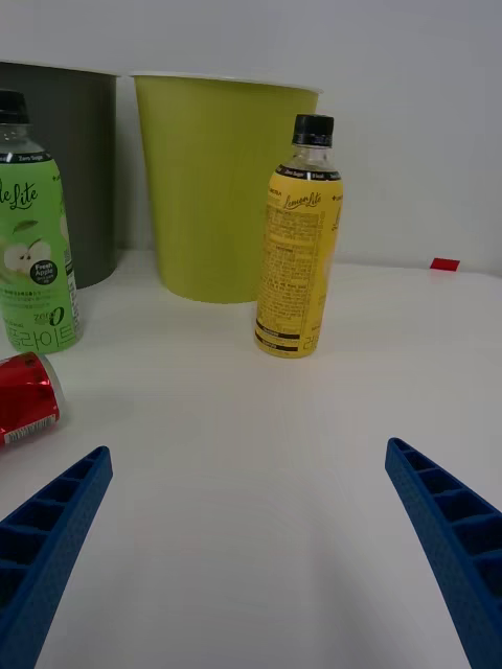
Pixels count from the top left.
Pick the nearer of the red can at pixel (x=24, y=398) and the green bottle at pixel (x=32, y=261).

the red can

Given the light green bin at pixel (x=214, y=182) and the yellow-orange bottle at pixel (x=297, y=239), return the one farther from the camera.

the light green bin

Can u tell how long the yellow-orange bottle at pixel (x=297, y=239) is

8.0 inches

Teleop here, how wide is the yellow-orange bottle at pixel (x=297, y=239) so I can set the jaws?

2.4 inches

